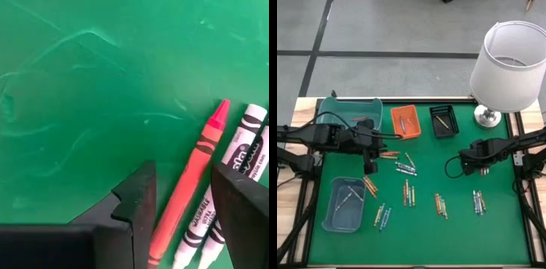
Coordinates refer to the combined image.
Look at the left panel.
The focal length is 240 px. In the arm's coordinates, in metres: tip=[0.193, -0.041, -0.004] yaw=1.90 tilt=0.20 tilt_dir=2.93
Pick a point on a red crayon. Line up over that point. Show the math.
Red crayon: at (190, 179)
Going straight down, the gripper lands at: (189, 172)
Error right in the image ≈ 0.001 m
Error up in the image ≈ -0.003 m
Image right, in the arm's axes = (cos(yaw), sin(yaw)) = (cos(1.90), sin(1.90)) = (-0.323, 0.946)
Image up, in the arm's axes = (-sin(yaw), cos(yaw)) = (-0.946, -0.323)
Move = error right * image right + error up * image up = 0.001 * (-0.323, 0.946) + (-0.003) * (-0.946, -0.323) = (0.003, 0.002) m
Goal = tip + move = (0.193, -0.041) + (0.003, 0.002) = (0.196, -0.039) m
Distance to move = sqrt(0.003^2 + 0.002^2) = 0.004 m
Lined up already (within 0.02 m)? 0.004 < 0.02, so yes
